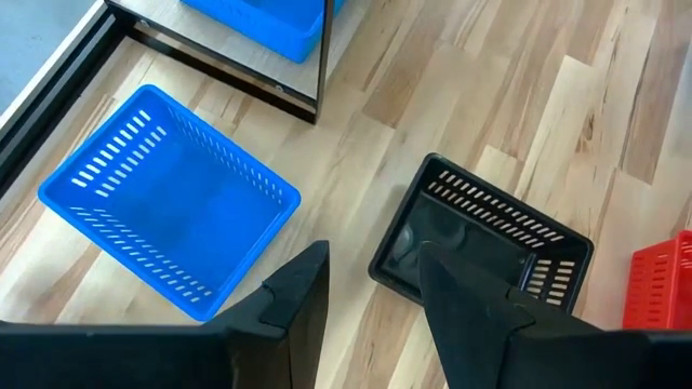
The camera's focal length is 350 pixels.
If the camera turned toward the black basket at (x=457, y=212) and badly overshot, from which edge of the view would the black basket at (x=457, y=212) leave, right or left?
=> Left
To put the blue basket at (x=169, y=196) dead centre, is aiming the camera a bit more to the left the correct fix?
=> Yes
